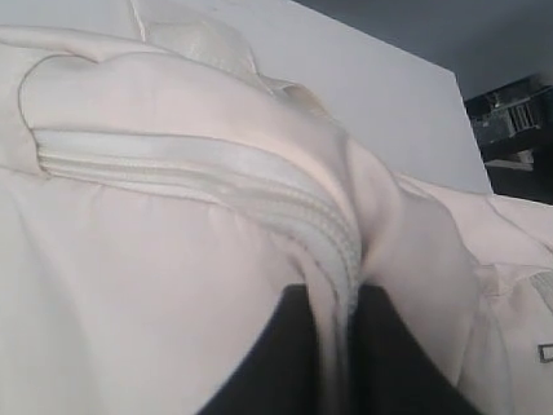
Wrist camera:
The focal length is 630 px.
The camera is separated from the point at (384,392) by 0.08 metres.
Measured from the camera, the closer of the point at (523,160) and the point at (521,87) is the point at (521,87).
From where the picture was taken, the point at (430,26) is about 2.06 metres away.
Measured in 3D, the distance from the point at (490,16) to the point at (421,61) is 1.39 metres.
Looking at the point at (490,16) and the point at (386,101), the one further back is the point at (490,16).
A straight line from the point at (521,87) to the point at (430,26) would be 1.43 metres long.
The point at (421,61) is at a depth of 0.86 metres.
